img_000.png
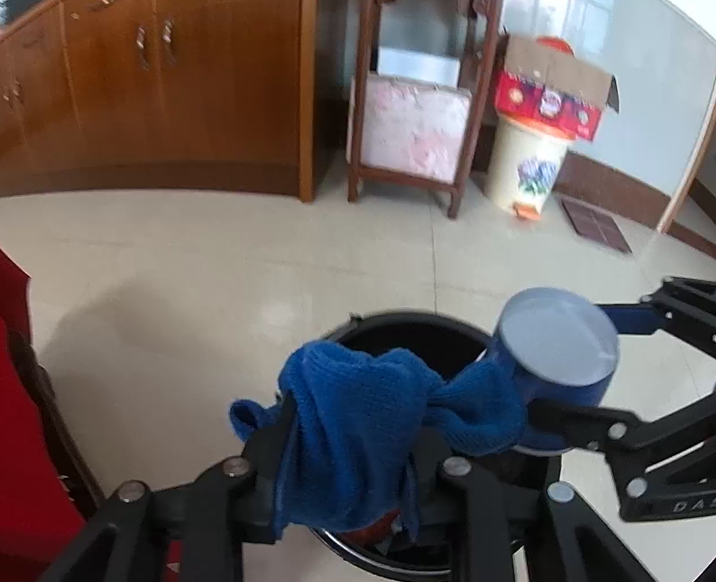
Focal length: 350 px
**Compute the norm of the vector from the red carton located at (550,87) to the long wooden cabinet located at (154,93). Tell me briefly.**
About 104 centimeters apart.

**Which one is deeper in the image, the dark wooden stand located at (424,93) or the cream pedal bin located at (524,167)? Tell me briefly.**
The cream pedal bin.

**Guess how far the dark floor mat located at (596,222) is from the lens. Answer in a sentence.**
Its depth is about 105 centimeters.

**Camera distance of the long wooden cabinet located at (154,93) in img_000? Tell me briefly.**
Roughly 72 centimeters.

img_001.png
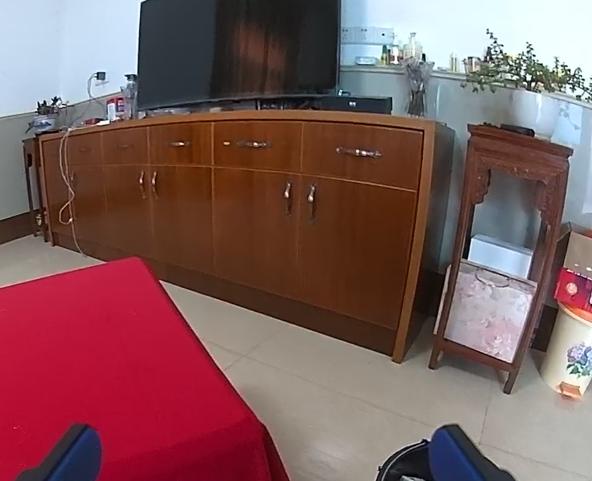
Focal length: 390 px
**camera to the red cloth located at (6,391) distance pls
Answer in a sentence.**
The camera is 32 centimeters from the red cloth located at (6,391).

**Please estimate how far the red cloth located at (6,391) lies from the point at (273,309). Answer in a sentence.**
It comes to 116 centimeters.

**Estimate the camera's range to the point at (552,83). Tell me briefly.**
Around 93 centimeters.

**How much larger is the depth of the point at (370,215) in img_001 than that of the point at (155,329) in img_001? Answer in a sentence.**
My estimate is 70 centimeters.

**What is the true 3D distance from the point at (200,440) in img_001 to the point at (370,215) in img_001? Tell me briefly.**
Roughly 96 centimeters in a straight line.

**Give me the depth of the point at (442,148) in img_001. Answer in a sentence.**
Its depth is about 115 centimeters.

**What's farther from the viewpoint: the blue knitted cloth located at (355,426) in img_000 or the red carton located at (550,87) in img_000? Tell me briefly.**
The red carton.

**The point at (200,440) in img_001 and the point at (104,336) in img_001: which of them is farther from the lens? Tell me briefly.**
Looks like the point at (104,336) in img_001.

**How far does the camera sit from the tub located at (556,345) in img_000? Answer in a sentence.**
Its depth is about 15 centimeters.

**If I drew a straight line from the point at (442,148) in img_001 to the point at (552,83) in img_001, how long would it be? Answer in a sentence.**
It comes to 44 centimeters.

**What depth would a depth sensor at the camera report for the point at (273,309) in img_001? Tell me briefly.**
Depth: 145 centimeters.

